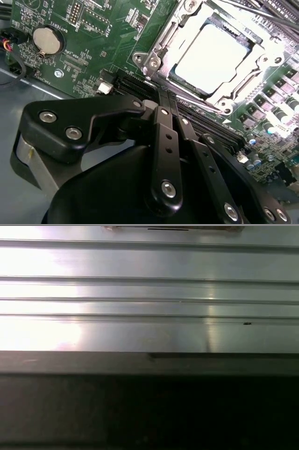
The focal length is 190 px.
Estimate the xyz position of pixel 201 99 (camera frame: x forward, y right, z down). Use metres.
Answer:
(0.159, 0.046, -0.010)

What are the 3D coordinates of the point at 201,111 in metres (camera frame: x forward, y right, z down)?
(0.172, 0.049, 0.000)

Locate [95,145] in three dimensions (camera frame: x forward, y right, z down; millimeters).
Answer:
(94, -27, 18)

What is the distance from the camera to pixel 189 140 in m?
0.100

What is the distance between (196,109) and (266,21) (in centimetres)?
8.4

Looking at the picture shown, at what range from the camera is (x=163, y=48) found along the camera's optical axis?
0.452 feet

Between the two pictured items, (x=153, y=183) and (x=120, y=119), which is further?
(x=120, y=119)

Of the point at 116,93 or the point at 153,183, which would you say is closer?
the point at 153,183

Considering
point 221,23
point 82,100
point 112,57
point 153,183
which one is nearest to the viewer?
point 153,183

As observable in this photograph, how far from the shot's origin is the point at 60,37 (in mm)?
139

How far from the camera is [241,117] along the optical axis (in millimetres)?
172

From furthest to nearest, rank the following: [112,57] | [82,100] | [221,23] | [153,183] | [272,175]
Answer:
[272,175] > [112,57] > [221,23] > [82,100] > [153,183]

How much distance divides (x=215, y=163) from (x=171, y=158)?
0.026 metres

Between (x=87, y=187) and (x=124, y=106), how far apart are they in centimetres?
5.2

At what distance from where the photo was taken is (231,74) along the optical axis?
145 mm

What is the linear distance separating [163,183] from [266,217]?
0.046 meters

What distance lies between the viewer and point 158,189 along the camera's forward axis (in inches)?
2.38

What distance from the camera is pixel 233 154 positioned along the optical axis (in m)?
0.185

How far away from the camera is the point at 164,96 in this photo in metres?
0.143

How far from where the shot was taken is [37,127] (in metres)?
0.066

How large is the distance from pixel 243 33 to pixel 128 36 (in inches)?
3.29

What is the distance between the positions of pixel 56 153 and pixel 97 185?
20 millimetres

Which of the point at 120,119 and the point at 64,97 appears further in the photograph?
the point at 64,97
